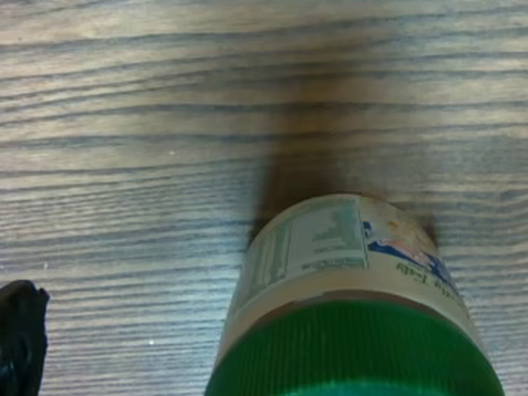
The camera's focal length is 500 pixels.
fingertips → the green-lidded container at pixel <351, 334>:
1 centimeter
